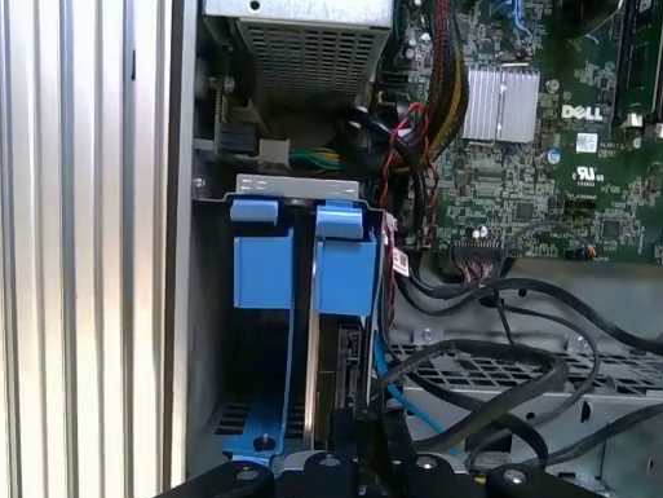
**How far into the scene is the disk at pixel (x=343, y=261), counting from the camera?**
7.2in

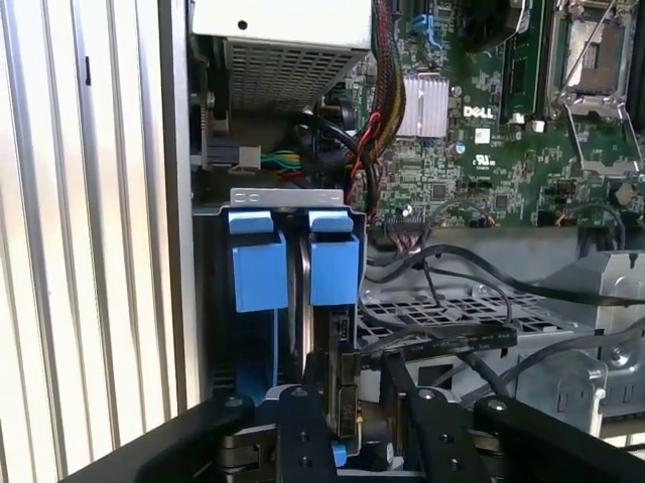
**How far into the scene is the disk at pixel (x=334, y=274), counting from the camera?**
6.2in

